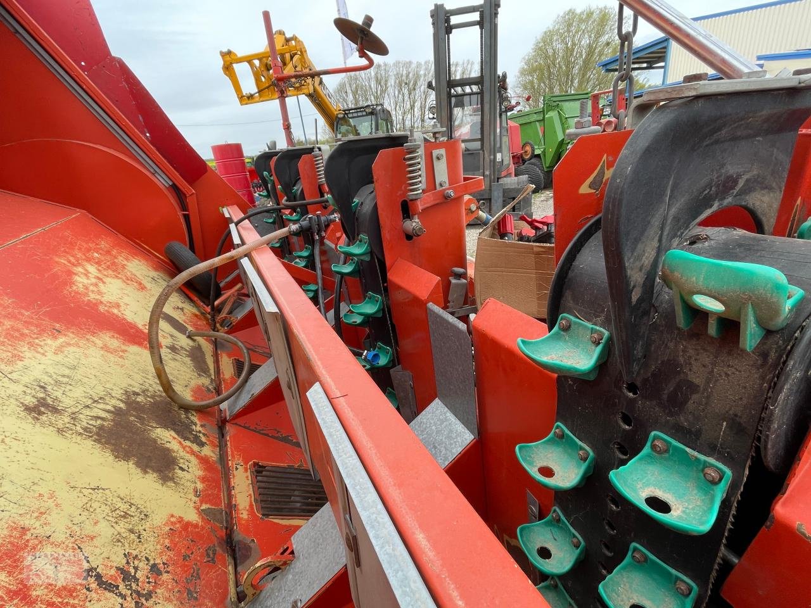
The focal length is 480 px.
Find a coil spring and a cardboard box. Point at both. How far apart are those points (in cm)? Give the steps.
Coil spring: at (414, 170), depth ≈ 113.8 cm
Cardboard box: at (512, 269), depth ≈ 122.4 cm
Offset in the image plane ≈ 33.8 cm
Depth offset = 122.4 - 113.8 = 8.6 cm
Straight-line distance = √(offset in the image plane² + depth offset²) = √(33.8² + 8.6²) = 34.9 cm
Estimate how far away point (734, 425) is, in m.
0.481
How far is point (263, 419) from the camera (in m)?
1.223
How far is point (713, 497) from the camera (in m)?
0.477
